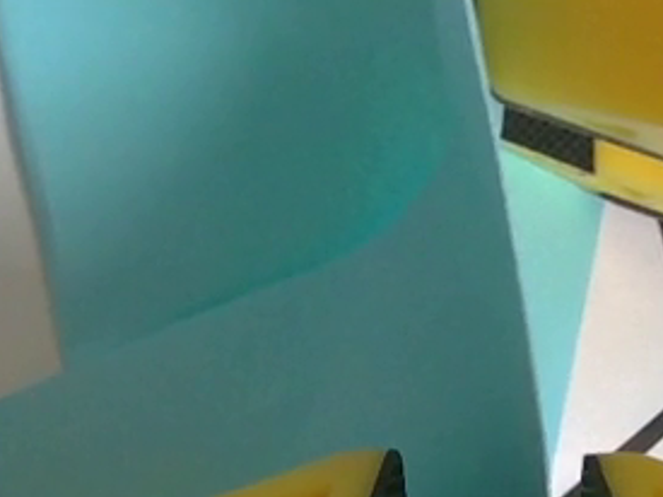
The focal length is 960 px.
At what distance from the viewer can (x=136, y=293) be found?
10.3 centimetres

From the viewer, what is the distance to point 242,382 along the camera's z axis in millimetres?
109

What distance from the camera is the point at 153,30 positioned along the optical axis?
0.11 metres

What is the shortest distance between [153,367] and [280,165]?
1.09 inches

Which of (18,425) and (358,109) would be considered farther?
(358,109)

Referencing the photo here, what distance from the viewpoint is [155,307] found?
10.4 cm

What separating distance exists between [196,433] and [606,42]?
5.8cm

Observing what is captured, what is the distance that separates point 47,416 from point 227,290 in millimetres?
23

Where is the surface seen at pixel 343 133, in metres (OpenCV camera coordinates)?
(0.002, -0.015, 0.121)

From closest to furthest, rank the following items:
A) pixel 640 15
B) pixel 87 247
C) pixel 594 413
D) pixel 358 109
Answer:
1. pixel 640 15
2. pixel 87 247
3. pixel 358 109
4. pixel 594 413

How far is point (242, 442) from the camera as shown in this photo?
10.8 cm

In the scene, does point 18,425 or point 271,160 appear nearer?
point 18,425

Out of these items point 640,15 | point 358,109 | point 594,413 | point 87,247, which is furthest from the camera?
point 594,413

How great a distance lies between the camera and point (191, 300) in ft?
0.35

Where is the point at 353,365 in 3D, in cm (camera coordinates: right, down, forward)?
(0.3, 1.4, 11.6)

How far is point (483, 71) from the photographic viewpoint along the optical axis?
90mm

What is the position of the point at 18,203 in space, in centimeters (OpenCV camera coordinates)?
(-2.9, -0.5, 9.6)

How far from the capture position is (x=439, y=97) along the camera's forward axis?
0.13 meters

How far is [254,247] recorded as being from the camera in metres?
0.11

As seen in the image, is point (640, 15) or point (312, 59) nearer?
point (640, 15)

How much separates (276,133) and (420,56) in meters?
0.03

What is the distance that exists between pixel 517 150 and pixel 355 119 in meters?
0.03
